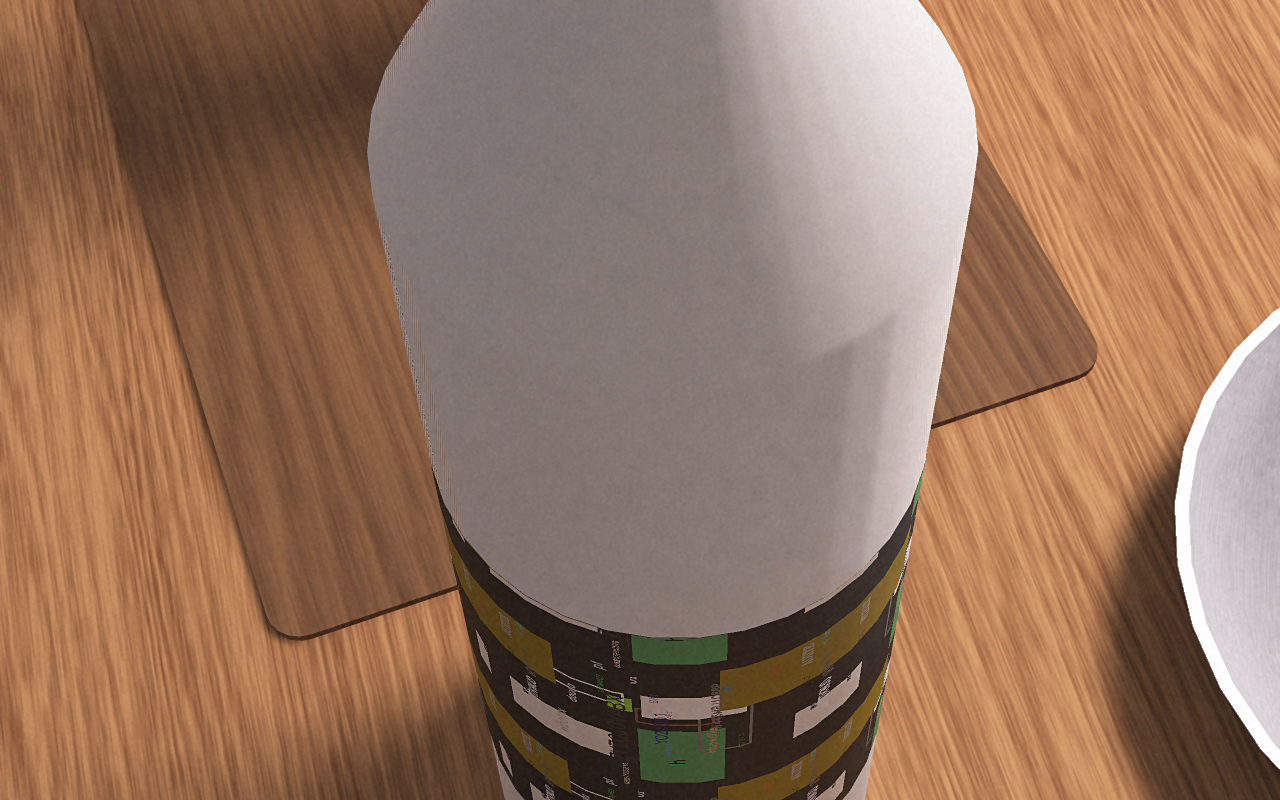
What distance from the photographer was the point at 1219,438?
50.8cm

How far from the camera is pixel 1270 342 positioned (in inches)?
20.36

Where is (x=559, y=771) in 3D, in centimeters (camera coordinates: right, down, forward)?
(-1.6, 7.3, 41.5)

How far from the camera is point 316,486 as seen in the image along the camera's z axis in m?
0.54

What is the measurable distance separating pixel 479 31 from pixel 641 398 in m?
0.05

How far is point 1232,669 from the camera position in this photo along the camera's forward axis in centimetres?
47.5

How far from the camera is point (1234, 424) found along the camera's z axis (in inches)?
20.18

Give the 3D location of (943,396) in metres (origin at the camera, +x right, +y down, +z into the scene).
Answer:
(0.079, -0.001, 0.549)

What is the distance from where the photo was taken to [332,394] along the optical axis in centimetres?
55.4

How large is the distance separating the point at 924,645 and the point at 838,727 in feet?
0.36

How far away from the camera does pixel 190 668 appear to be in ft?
1.69

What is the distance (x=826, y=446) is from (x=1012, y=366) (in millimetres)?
258

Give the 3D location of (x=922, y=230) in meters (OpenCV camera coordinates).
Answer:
(0.038, -0.023, 0.286)

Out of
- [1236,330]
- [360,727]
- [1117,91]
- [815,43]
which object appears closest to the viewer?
[815,43]

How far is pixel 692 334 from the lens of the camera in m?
0.28

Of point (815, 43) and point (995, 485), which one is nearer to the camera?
point (815, 43)

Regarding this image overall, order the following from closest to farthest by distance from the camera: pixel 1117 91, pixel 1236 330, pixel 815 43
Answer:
pixel 815 43, pixel 1236 330, pixel 1117 91

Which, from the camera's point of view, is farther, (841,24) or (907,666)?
(907,666)

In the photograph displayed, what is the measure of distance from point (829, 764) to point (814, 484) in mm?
125

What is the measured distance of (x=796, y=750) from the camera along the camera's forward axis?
1.318 ft

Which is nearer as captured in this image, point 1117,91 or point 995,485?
point 995,485

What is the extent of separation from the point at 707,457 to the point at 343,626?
243 mm

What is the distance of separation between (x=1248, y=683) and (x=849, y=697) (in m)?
0.13
